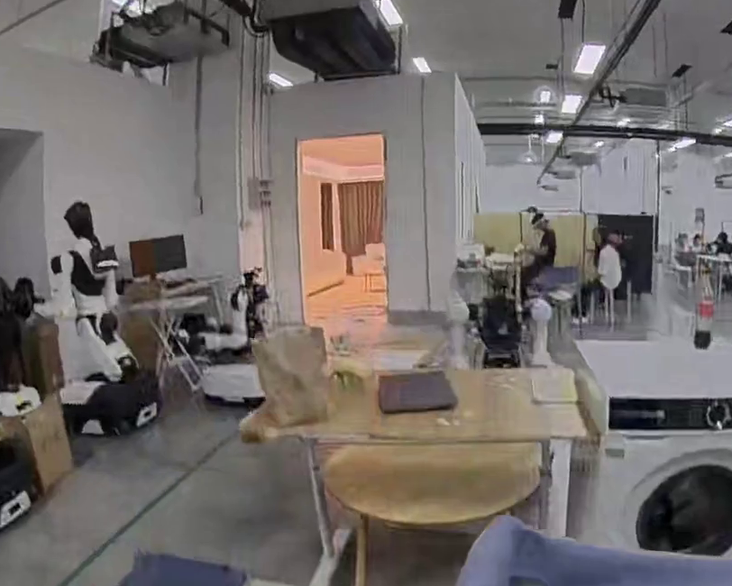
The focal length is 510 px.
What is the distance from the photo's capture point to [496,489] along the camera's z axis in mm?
1487

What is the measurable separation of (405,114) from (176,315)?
3.50 metres

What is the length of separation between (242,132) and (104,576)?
507.5cm

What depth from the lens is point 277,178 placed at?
6.45 metres

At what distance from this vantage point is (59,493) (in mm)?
2471

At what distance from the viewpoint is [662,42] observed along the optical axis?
7166mm

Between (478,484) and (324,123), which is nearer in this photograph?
(478,484)

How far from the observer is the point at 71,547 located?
1.98m

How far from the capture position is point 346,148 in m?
6.61

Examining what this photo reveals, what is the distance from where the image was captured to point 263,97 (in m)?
6.21

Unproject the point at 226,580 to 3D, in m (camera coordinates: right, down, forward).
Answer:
(-0.302, 0.550, 0.900)

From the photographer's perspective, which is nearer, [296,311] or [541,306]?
[541,306]

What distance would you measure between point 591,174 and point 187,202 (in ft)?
18.78

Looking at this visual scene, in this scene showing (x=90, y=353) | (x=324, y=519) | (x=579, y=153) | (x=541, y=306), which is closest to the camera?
(x=324, y=519)

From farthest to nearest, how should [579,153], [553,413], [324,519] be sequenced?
[579,153] → [324,519] → [553,413]

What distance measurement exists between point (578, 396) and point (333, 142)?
5.68 metres

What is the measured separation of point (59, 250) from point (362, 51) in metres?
3.62

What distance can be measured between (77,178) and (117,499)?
331.9 cm

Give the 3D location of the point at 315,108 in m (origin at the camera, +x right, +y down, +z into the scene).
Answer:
(-0.689, -2.302, 6.268)

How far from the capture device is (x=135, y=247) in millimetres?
4817

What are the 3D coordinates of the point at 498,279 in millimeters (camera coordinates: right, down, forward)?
(682, -79, 2617)

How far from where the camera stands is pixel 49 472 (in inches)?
98.32

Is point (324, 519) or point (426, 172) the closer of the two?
point (324, 519)
